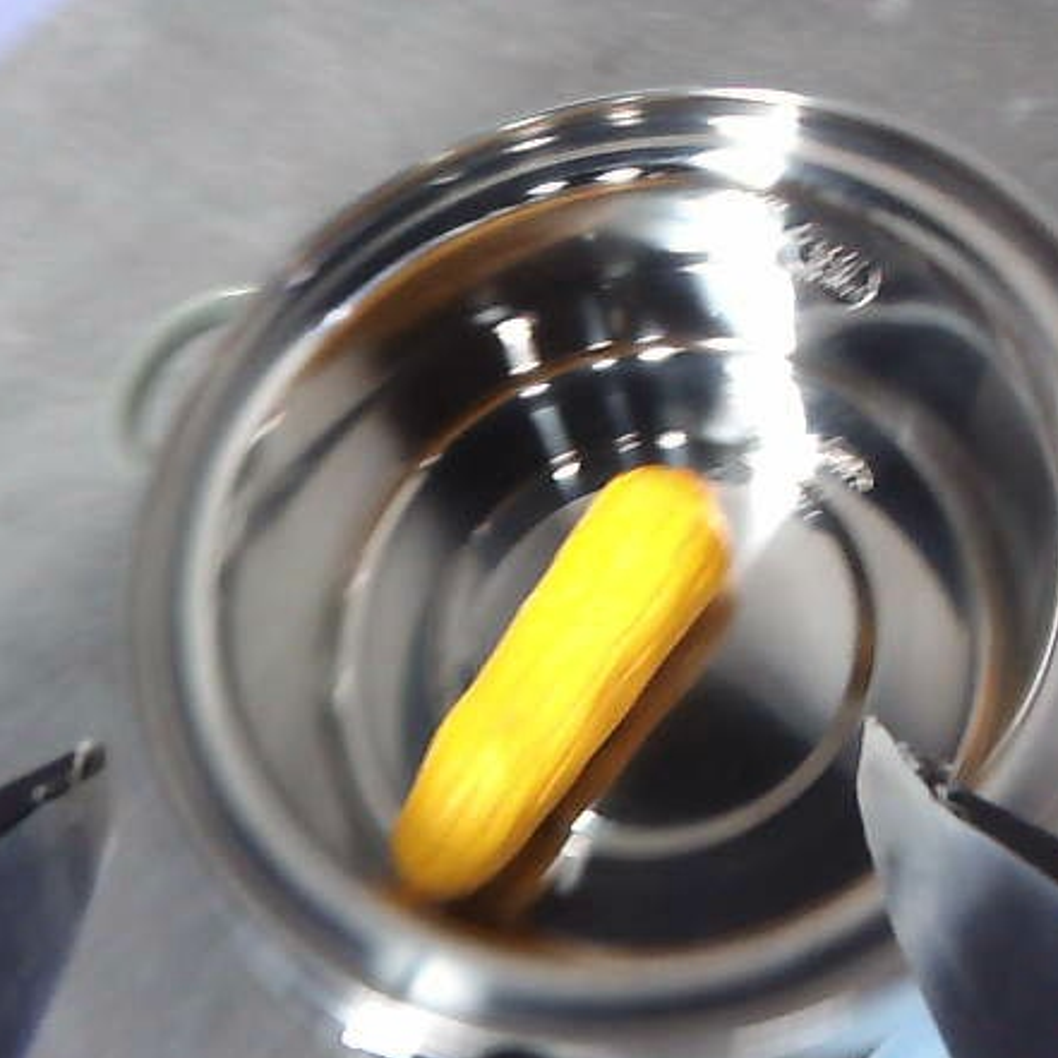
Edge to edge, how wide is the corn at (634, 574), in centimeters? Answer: 3.7 centimeters
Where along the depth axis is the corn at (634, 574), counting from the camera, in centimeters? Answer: 28.2 centimeters
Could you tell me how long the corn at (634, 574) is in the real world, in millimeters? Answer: 133 millimeters
